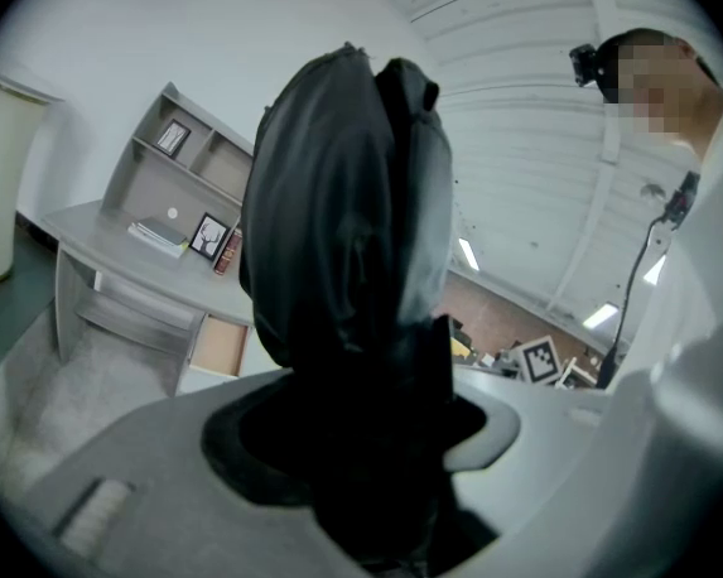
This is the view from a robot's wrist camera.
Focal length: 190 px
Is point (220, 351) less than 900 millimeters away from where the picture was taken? yes
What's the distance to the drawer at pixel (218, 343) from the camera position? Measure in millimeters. 650 millimeters
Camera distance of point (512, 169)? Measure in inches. 57.7 inches
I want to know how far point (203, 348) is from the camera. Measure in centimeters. 59.7 centimeters
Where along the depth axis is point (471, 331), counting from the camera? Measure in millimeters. 4658 millimeters
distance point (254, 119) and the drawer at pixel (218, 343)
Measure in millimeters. 1051 millimeters
